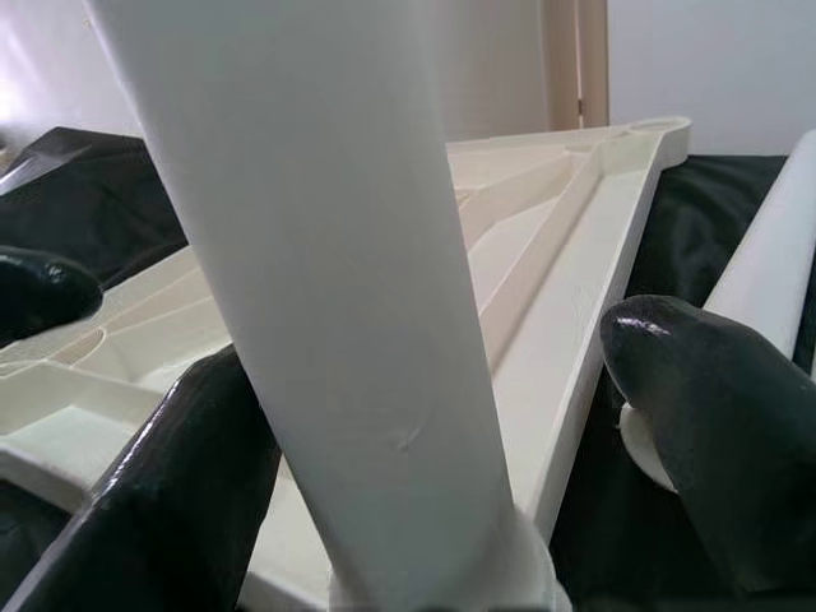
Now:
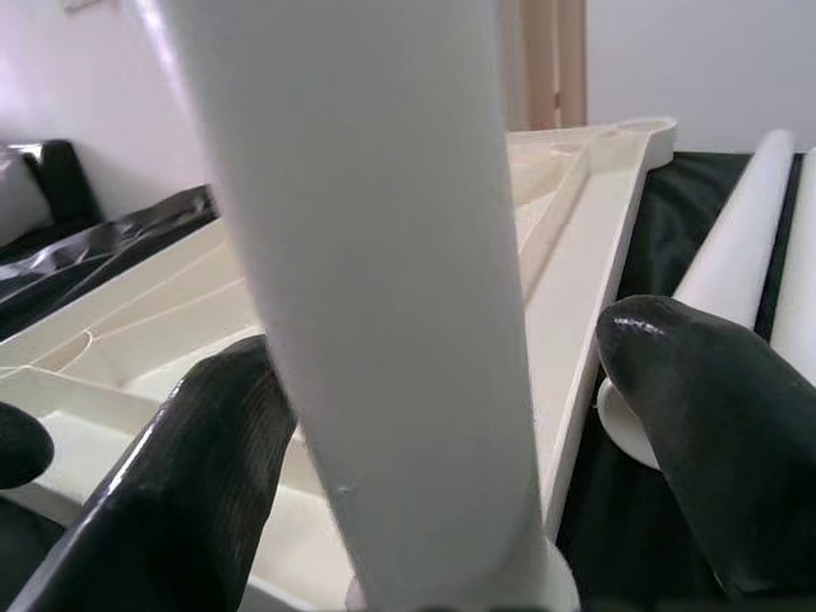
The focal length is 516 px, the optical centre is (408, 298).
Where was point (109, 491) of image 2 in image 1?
on the gripper
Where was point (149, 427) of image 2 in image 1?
on the gripper
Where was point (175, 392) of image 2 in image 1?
on the gripper
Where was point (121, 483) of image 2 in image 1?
on the gripper
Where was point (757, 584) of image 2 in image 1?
on the gripper
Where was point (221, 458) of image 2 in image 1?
on the gripper
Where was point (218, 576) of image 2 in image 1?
on the gripper
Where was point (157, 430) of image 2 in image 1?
on the gripper
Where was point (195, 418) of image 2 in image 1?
on the gripper
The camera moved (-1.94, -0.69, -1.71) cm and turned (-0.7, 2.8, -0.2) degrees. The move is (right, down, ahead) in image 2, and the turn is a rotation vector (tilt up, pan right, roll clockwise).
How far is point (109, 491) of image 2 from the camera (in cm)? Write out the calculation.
Match in image 1: it moves with the camera, so can't triangulate
Depth ≈ 6.0 cm
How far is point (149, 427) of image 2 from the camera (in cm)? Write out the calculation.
Match in image 1: it moves with the camera, so can't triangulate
Depth ≈ 6.8 cm
